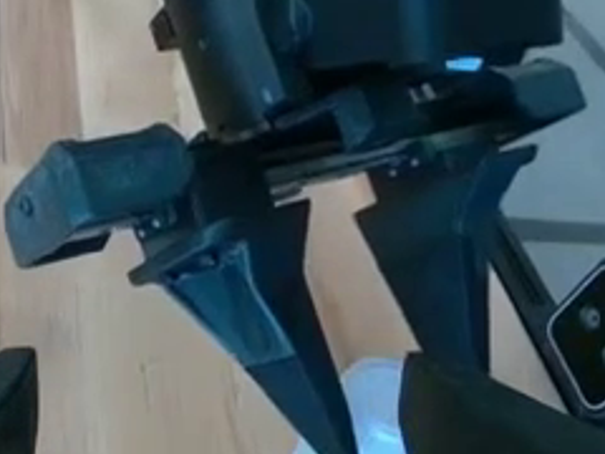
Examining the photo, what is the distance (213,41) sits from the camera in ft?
0.651

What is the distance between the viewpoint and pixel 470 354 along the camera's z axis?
22.4 centimetres

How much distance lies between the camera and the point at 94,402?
0.890ft

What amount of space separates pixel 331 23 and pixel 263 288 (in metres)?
0.063

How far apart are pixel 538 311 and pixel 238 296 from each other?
0.206 meters

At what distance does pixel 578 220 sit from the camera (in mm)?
1898

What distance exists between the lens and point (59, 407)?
0.873ft

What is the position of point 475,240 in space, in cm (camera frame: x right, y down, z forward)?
(4.4, 0.4, 22.4)

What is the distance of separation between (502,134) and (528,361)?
14.8 centimetres

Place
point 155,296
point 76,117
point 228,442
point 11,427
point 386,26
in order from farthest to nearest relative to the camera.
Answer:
point 76,117 > point 155,296 > point 228,442 > point 386,26 > point 11,427

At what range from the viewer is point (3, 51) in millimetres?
401

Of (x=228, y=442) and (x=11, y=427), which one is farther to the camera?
(x=228, y=442)

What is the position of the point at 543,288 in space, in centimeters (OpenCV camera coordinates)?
(10.3, 2.8, 38.1)

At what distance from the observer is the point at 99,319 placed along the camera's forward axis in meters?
0.298

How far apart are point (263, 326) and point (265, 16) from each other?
7.3 centimetres

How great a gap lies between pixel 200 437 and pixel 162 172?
0.120 meters

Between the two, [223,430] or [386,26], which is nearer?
[386,26]

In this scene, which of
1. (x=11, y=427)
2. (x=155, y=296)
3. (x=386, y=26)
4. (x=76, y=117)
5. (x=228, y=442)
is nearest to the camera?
(x=11, y=427)

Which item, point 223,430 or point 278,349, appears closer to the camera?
point 278,349

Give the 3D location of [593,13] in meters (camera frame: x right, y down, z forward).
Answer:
(0.880, -0.656, 2.722)

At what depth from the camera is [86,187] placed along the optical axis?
178 mm

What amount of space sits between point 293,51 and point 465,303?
0.258 ft

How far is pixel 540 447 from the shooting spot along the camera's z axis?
0.081 meters
